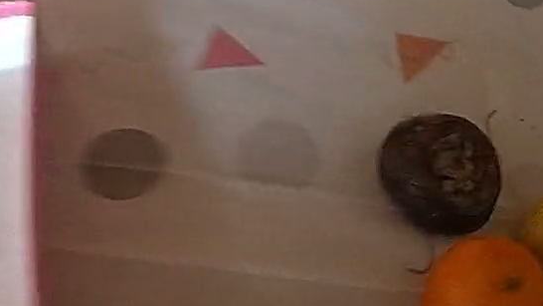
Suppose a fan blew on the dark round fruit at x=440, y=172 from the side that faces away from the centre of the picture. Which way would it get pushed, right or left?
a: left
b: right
a: left
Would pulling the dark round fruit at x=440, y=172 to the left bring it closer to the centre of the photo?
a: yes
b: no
a: yes
